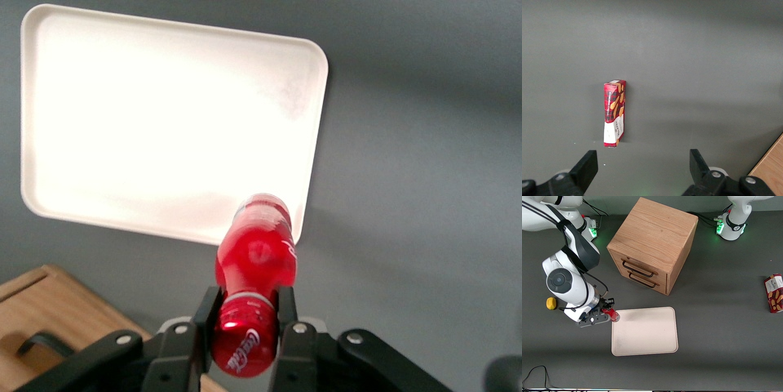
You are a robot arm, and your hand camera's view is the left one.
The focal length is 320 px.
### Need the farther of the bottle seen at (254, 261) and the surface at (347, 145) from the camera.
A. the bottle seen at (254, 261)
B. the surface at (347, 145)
B.

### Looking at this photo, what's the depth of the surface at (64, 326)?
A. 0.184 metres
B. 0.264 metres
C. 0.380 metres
C.

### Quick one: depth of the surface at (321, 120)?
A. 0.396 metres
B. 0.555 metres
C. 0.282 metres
A.

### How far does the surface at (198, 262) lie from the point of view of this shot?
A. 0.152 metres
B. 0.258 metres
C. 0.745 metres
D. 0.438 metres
D.

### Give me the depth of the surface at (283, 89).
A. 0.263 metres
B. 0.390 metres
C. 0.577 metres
B.

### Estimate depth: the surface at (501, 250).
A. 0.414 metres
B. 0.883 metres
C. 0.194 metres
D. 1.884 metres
A.

